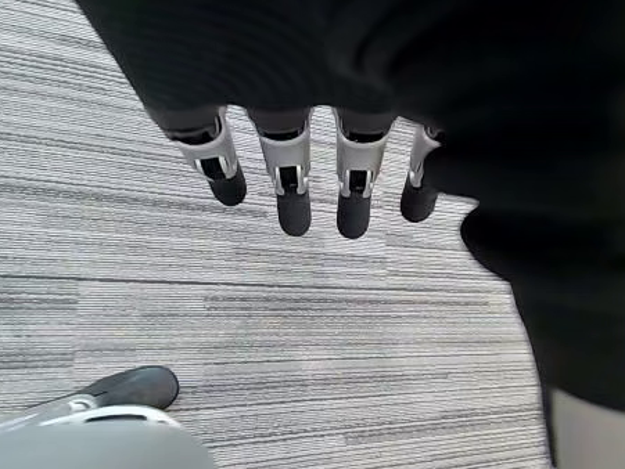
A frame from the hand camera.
The camera's distance to the surface at [247, 305] is greater than its distance to the surface at [563, 296] by 18.8 inches.
The surface at [65, 231] lies at roughly 19.5 inches from the camera.
From the lens, the surface at [293, 429] is about 20.8 inches away.
When the surface at [87, 368] and the surface at [405, 437] are compared by distance to the camera, the closer is the surface at [87, 368].
From the surface at [65, 231] to the surface at [563, 296] it is 21.0 inches.
